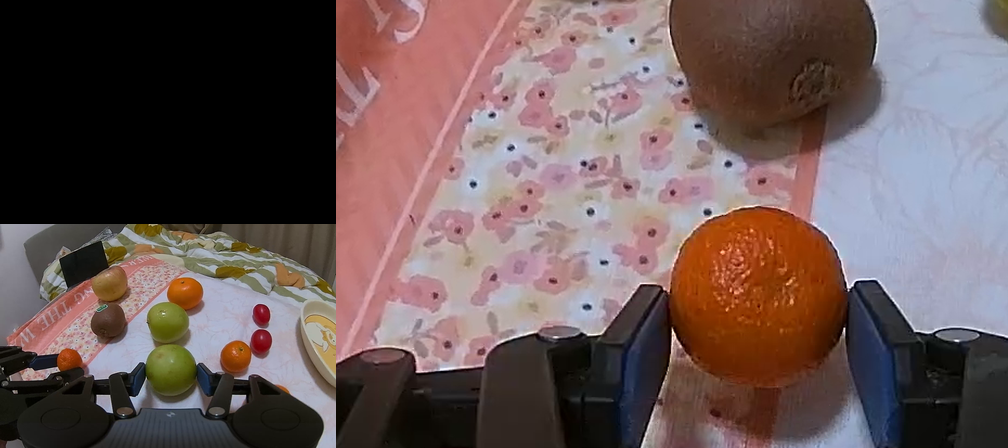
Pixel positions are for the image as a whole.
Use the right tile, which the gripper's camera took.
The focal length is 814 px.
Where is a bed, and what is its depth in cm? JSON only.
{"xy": [978, 59], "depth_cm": 23.7}
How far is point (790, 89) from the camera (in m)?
0.208
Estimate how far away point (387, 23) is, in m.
0.271
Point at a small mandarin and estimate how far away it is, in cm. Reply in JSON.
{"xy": [758, 296], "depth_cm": 15.4}
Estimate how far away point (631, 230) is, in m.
0.210
